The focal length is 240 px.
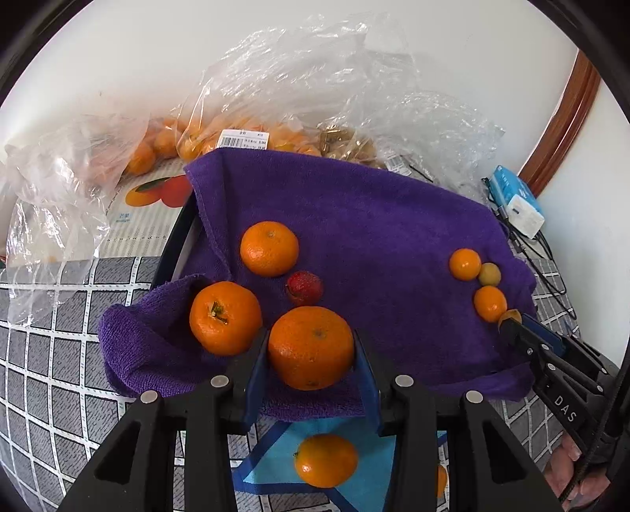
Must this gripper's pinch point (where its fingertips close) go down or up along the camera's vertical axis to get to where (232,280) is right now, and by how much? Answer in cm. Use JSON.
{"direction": "up", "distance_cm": 3.0}

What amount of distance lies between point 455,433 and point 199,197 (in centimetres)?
20.0

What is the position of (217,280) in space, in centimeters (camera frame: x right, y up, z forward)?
(-6.3, -0.5, 15.4)

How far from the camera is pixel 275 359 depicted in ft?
0.321

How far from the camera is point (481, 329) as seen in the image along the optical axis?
0.583 feet

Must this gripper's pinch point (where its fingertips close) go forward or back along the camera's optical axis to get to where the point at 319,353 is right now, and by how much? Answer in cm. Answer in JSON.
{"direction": "back", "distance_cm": 3.6}

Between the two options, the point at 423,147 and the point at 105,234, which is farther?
the point at 423,147

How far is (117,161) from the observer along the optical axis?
0.495 ft

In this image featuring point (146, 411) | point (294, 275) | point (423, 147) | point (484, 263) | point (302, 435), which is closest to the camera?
point (146, 411)

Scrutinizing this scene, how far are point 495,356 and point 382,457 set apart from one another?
0.453ft

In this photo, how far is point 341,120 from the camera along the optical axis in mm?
257

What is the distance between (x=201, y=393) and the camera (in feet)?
0.218

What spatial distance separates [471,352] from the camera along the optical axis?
16.4 cm

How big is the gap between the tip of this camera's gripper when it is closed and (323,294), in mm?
45

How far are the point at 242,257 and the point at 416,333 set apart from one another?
5.43 inches

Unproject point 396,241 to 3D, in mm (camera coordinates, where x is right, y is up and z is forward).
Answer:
(80, 30, 215)

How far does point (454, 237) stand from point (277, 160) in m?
0.208

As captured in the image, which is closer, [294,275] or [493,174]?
[294,275]

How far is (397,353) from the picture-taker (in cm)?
15.6

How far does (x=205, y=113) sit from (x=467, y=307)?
34.0cm

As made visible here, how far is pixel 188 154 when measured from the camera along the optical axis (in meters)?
0.224

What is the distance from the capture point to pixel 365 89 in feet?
0.778

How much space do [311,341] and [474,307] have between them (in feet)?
0.587

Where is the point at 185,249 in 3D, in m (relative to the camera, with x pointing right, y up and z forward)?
(-0.090, 0.017, 0.156)

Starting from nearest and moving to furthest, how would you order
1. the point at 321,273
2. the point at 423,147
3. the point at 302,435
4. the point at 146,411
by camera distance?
the point at 146,411 → the point at 302,435 → the point at 321,273 → the point at 423,147

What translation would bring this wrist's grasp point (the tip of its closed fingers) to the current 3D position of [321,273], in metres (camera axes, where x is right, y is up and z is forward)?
(0.008, 0.035, 0.048)
